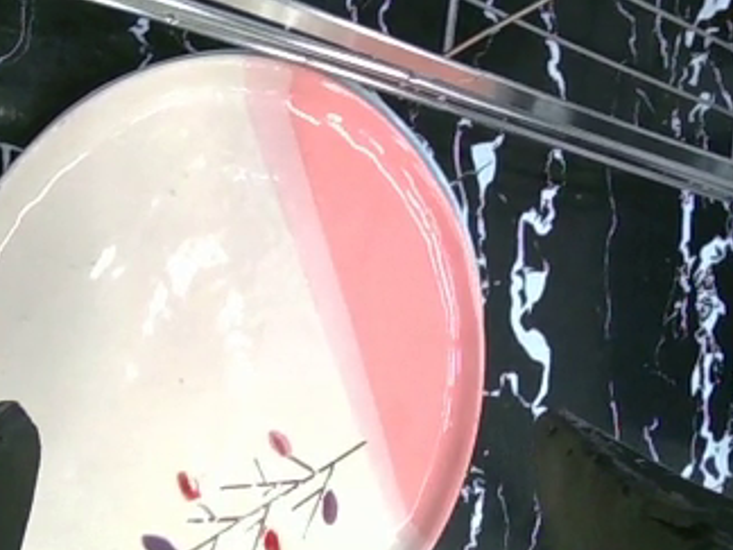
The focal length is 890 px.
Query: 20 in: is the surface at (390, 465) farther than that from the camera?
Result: No.
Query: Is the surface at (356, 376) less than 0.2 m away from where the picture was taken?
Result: No.
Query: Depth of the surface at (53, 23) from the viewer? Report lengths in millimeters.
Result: 267
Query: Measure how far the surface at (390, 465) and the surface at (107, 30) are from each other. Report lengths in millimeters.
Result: 183
